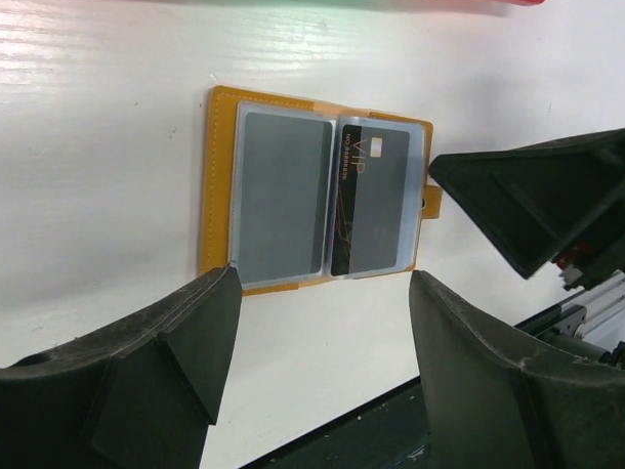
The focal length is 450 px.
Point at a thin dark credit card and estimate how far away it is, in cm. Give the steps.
Location: (374, 146)
Opposite edges: (361, 271), (376, 128)
Apparent size = sqrt((376 - 361)^2 + (271 - 128)^2) = 144 px
Real size ≈ 8.4 cm
Distance = focal length * real size / apparent size = 450 * 8.4 / 144 = 26.2 cm
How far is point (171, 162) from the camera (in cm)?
20.0
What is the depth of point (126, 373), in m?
0.073
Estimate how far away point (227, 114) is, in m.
0.207
